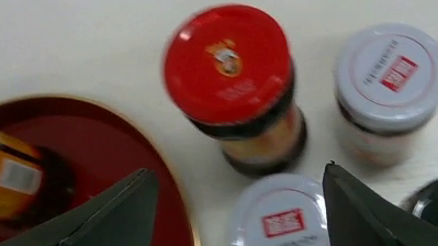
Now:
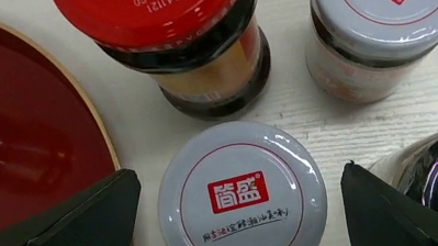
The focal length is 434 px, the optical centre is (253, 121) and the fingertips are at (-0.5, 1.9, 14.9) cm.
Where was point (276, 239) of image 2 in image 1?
out of view
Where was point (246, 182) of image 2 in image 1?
[289, 216]
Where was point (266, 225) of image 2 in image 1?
out of view
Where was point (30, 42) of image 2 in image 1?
[128, 120]
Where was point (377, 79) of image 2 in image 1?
[388, 146]
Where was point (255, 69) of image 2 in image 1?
[295, 139]
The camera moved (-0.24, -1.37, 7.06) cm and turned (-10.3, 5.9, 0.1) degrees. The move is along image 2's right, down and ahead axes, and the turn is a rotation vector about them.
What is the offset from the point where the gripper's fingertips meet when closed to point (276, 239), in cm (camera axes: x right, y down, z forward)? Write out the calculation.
In image 1: out of view, so can't triangulate
Depth by eye ~ 15.1 cm
Right of the camera = (x - centre x) * depth / focal length = (276 - 253) * 15.1 / 434 = 0.8 cm
Down from the camera = (y - centre y) * depth / focal length = (239 - 121) * 15.1 / 434 = 4.1 cm
From the fingertips = (right, down, depth) - fingertips = (0.8, 4.1, 15.1) - (-0.5, 1.9, 14.9) = (1.3, 2.2, 0.2) cm
Between the fingers? maybe
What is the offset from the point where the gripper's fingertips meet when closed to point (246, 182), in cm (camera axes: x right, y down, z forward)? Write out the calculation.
In image 1: (289, 216)
Lens distortion: small
Corrected for the turn = (289, 216) rotated by (10.3, -5.9, -0.1) degrees = (244, 136)
Disparity in y = 136 - 182 = -46 px
Pixels from centre = 136 - 121 = 15 px
Depth = (focal length * move down - pixels from centre * move ahead) / disparity = (434 * (-1.37) - 15 * 7.06) / (-46) = (-594.58 - 105.9) / (-46) = -700.48 / (-46) = 15.2 cm
Right of the camera = (x - centre x) * depth / focal length = (246 - 253) * 15.2 / 434 = -0.2 cm
Down from the camera = (y - centre y) * depth / focal length = (182 - 121) * 15.2 / 434 = 2.1 cm
From the fingertips = (right, down, depth) - fingertips = (-0.2, 2.1, 15.2) - (-0.5, 1.9, 14.9) = (0.3, 0.2, 0.3) cm
Between the fingers? yes
